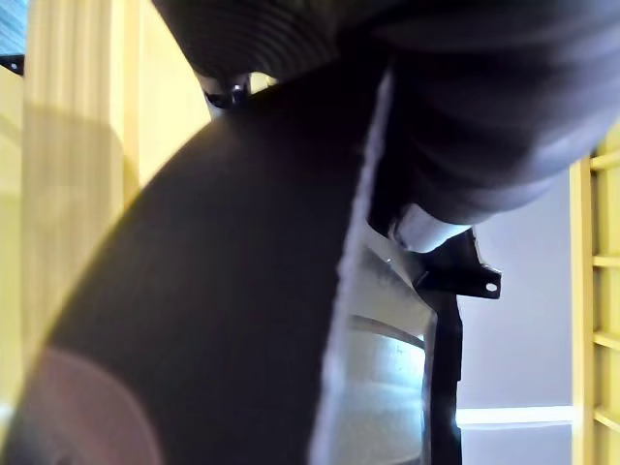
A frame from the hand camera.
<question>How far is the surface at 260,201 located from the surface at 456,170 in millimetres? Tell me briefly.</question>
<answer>42 mm</answer>
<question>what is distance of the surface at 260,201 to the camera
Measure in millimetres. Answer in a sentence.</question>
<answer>That's 58 mm.</answer>
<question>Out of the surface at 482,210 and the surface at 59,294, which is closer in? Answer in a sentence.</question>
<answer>The surface at 482,210 is the nearer one.</answer>
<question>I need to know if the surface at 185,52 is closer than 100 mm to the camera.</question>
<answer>yes</answer>
